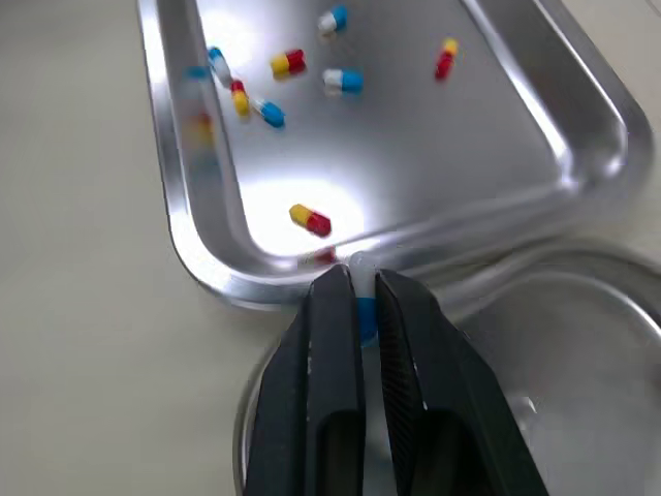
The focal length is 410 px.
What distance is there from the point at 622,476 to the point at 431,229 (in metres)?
0.117

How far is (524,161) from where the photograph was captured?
19.7 cm

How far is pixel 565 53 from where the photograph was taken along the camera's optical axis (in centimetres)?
19.9

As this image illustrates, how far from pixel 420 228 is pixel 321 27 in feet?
0.461

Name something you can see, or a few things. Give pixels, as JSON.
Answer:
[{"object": "blue-white capsule", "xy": [362, 313]}]

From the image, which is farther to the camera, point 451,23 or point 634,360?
point 451,23

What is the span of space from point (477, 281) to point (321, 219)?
74 mm

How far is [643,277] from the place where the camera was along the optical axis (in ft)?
0.527

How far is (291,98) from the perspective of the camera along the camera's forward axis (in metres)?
0.219

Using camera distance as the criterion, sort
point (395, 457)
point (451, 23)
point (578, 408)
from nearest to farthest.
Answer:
point (395, 457)
point (578, 408)
point (451, 23)

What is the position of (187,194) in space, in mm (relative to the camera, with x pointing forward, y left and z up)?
(173, 60, 24)

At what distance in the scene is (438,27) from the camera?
0.769 ft

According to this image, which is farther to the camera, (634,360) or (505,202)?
(505,202)

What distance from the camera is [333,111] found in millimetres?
215

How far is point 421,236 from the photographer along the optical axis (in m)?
0.184

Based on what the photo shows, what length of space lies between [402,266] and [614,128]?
0.123 m

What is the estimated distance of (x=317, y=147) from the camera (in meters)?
0.207

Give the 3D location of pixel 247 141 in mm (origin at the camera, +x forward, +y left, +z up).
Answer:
(209, 41, 57)
